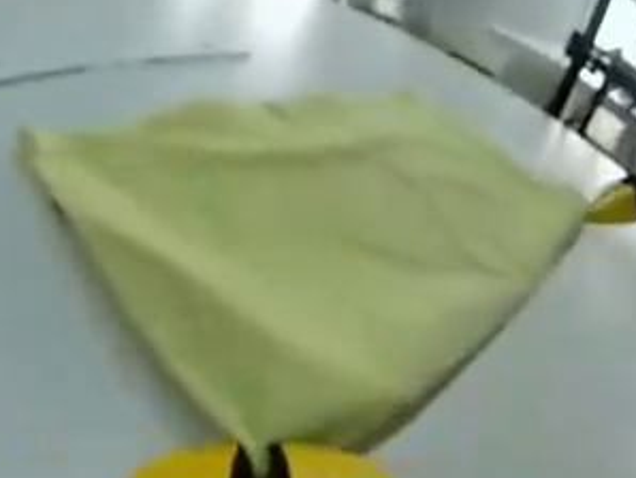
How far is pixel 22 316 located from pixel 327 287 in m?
0.113

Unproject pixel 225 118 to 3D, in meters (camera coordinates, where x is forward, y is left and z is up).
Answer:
(0.268, 0.056, 0.075)

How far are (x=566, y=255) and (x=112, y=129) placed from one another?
301 mm

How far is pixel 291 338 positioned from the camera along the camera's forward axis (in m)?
0.144

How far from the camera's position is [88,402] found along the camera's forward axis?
0.116m

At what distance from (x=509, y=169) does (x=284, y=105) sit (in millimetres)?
190

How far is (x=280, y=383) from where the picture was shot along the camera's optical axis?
0.423ft

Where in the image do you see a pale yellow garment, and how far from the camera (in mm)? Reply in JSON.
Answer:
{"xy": [304, 252], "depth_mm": 186}

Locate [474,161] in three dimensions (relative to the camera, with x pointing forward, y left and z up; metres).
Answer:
(0.336, -0.123, 0.060)

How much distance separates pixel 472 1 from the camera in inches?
161.80

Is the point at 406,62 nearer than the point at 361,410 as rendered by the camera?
No

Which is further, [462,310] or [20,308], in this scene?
[462,310]

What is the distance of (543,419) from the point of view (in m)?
0.163

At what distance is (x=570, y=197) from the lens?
35.7 centimetres

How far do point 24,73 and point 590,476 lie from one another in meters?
0.411

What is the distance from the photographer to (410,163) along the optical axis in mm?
291

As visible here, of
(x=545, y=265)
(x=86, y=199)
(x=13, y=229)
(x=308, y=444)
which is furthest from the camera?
(x=545, y=265)

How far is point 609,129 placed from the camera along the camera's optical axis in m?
1.712
